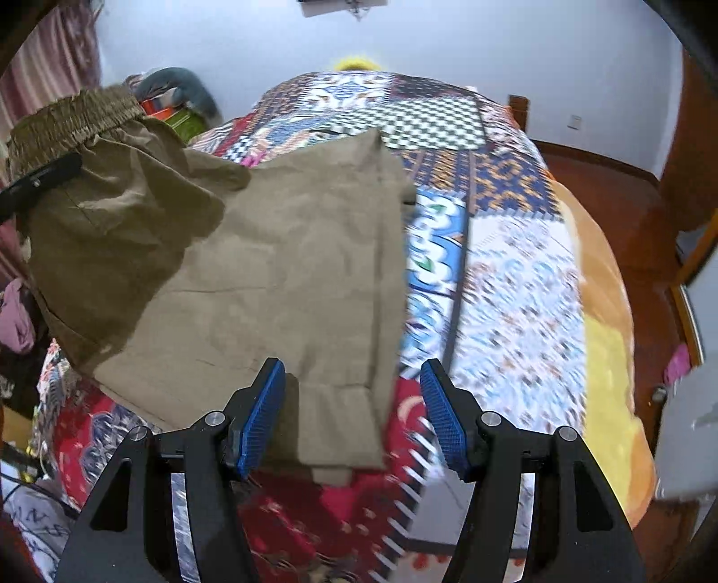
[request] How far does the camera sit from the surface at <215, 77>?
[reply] about 1.117 m
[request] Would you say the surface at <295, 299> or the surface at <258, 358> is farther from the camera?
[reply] the surface at <295, 299>
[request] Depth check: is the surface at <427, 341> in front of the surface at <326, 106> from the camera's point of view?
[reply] yes
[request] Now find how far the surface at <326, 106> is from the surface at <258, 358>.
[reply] about 0.591 m
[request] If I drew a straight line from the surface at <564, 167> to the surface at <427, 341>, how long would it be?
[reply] about 1.756 m
